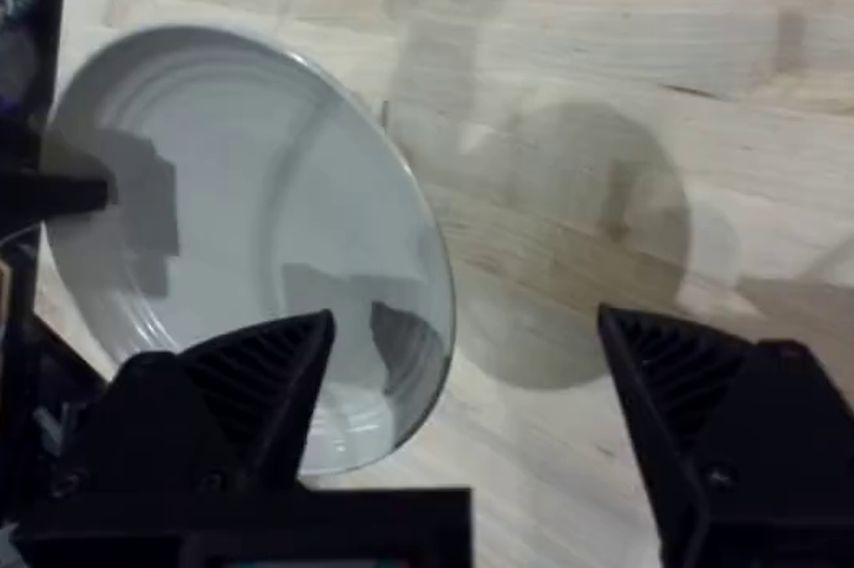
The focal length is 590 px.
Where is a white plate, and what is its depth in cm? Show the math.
Pixel: (267, 224)
Edges: (53, 115), (448, 353)
Size in pixels = √((448 - 53)² + (353 - 115)²) = 461 px
True size ≈ 16.8 cm
Depth = focal length · true size / size in pixels = 590 · 16.8 / 461 = 21.5 cm
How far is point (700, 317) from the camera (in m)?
0.321
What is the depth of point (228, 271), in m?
0.243
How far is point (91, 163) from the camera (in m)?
0.228
